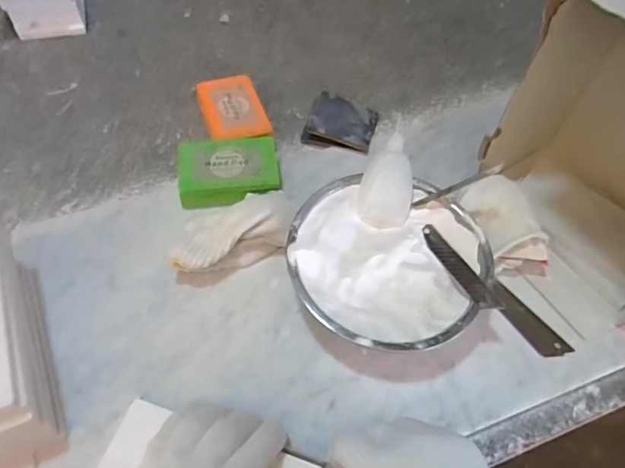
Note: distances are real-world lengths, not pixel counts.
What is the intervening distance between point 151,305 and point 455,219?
0.273 m

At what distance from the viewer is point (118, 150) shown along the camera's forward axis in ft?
1.795

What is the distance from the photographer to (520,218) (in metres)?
0.469

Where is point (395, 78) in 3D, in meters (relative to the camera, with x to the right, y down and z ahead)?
(0.102, -0.191, 0.639)

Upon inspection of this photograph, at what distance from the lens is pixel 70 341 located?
420mm

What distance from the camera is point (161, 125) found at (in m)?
0.568

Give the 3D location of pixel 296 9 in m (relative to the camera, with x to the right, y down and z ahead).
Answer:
(-0.021, -0.305, 0.705)

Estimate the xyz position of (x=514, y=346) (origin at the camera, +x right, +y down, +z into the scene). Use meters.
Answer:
(0.172, 0.096, 0.444)

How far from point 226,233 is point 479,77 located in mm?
398

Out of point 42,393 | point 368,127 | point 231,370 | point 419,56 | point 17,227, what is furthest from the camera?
point 419,56

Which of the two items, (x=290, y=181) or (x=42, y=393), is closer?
(x=42, y=393)

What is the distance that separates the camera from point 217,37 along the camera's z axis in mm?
660

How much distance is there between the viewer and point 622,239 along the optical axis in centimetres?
51.0

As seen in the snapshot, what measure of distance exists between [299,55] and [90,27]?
10.52 inches

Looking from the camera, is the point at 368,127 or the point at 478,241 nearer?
the point at 478,241

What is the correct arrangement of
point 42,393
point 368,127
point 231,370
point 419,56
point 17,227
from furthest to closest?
point 419,56 → point 368,127 → point 17,227 → point 231,370 → point 42,393

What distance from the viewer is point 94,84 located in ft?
1.954

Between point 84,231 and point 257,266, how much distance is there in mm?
165

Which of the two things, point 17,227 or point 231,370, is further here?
point 17,227

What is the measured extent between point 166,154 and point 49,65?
20.7cm

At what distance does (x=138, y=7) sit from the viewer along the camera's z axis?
0.686 m

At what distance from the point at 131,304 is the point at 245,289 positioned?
0.321 ft

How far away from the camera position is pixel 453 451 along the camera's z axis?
0.327 meters
